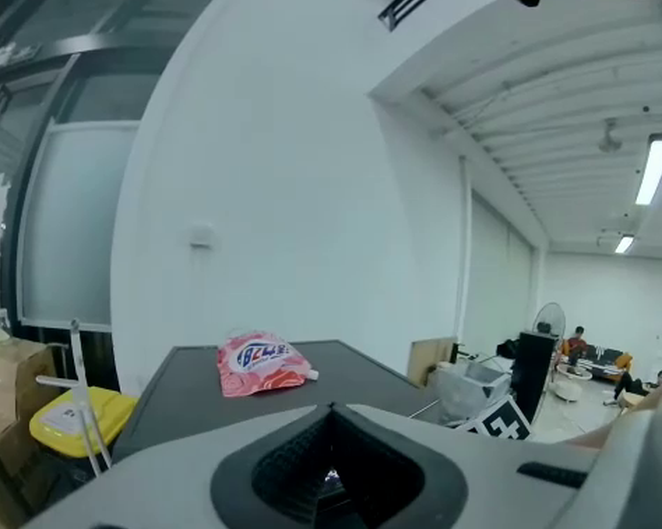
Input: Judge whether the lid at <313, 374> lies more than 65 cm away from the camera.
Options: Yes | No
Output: No
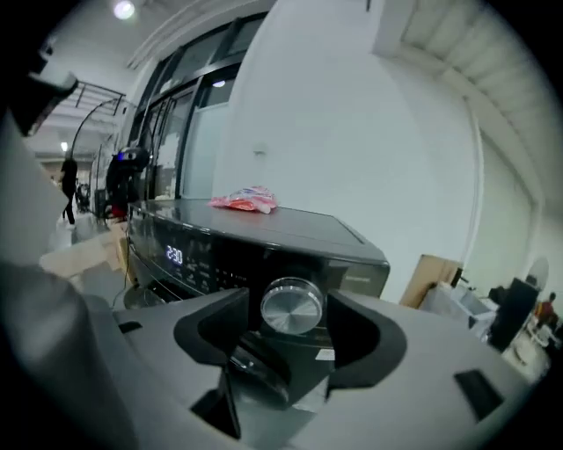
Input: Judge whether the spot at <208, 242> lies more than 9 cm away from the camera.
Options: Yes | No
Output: Yes
